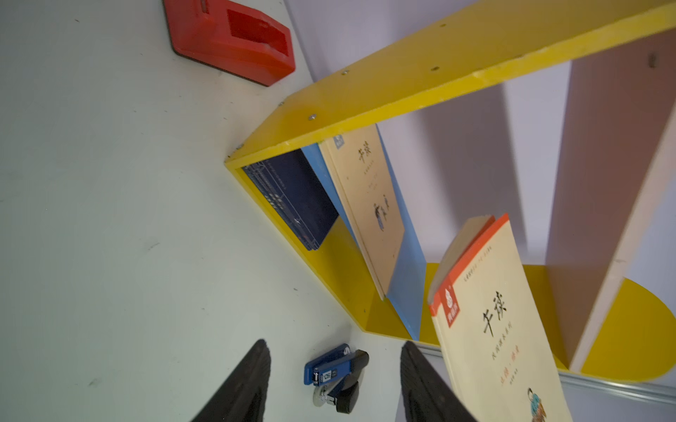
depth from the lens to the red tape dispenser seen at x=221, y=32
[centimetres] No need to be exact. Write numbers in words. Twenty-eight centimetres
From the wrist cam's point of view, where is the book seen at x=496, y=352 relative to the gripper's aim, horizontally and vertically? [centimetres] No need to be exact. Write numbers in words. Fourteen centimetres to the right and eleven centimetres down
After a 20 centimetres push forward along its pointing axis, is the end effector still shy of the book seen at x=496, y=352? No
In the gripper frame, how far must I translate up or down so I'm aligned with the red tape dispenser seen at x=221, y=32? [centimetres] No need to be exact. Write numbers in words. Fourteen centimetres up
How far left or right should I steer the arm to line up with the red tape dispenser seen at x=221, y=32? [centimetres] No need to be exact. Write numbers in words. Thirteen centimetres to the left
